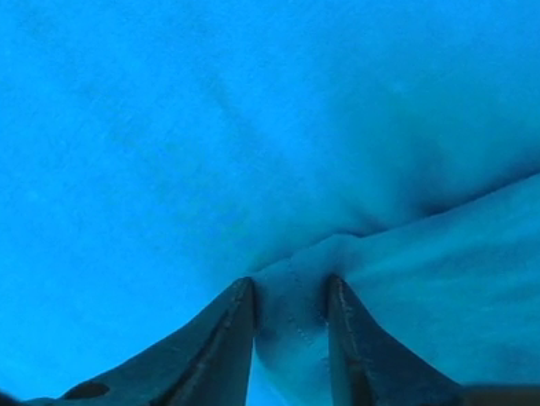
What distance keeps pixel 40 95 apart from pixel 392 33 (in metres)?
0.083

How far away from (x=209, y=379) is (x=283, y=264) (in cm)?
6.0

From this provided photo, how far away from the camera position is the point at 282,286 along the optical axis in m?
0.147

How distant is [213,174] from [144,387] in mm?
68

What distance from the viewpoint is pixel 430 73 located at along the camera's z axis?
0.388ft

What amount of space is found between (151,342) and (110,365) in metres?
0.018

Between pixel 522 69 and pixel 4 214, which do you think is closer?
pixel 522 69

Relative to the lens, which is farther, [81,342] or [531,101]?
[81,342]

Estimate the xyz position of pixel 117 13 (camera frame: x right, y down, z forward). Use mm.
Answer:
(-33, -41, 121)

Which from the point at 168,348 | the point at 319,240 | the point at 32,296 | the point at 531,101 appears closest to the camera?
the point at 168,348

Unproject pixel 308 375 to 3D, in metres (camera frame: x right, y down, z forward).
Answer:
(0.012, 0.051, 0.159)

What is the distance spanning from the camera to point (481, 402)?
3.2cm

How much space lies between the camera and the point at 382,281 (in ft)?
0.461

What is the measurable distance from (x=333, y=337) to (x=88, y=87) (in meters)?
0.082

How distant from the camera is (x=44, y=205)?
0.480ft

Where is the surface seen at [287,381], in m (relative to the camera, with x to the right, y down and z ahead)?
(0.005, 0.054, 0.162)

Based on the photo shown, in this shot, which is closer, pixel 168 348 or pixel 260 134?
pixel 168 348

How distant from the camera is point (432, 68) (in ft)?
0.386

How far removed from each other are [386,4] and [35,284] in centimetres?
12.1

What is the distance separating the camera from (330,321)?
0.425 feet

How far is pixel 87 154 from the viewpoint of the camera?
138 millimetres

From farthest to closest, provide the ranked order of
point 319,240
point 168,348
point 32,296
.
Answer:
point 32,296, point 319,240, point 168,348

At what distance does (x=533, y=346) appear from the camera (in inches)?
5.78
